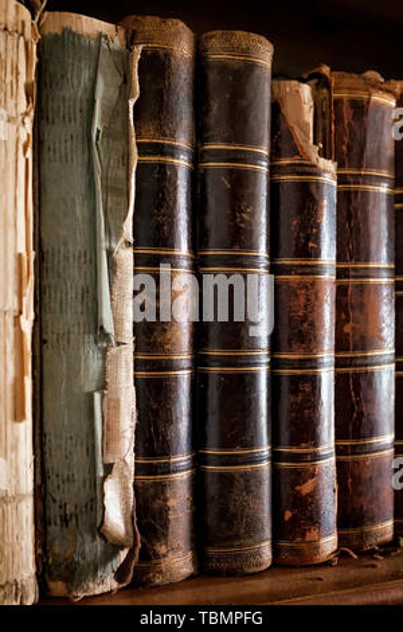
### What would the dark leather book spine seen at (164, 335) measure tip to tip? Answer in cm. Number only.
22

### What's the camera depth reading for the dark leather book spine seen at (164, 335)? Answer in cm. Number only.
43

